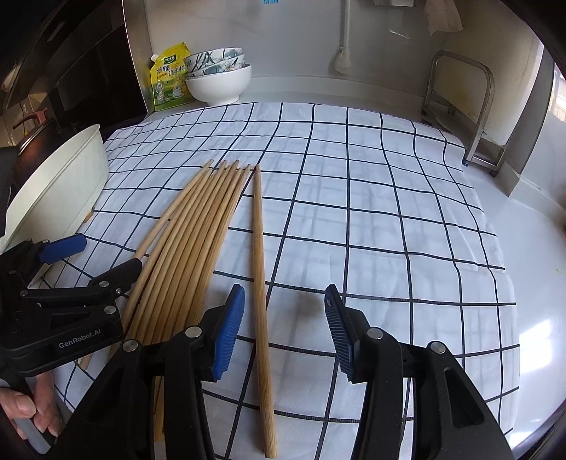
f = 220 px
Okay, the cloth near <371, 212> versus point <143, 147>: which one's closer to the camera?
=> The cloth near <371, 212>
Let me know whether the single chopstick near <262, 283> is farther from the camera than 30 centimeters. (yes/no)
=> No
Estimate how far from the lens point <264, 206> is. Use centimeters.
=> 17.9 centimeters
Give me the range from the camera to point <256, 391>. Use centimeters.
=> 9.7 centimeters
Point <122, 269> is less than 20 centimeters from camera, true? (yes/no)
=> Yes
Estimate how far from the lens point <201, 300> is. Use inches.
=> 5.1 inches
